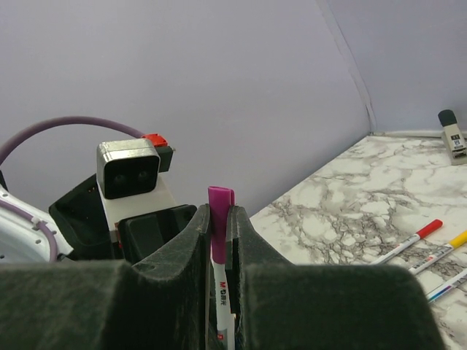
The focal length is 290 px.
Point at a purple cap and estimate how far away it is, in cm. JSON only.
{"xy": [221, 197], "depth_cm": 14.0}
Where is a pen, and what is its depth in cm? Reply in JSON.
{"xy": [435, 224], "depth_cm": 43.6}
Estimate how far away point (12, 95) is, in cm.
56.5
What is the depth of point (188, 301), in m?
0.071
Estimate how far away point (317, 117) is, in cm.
80.8
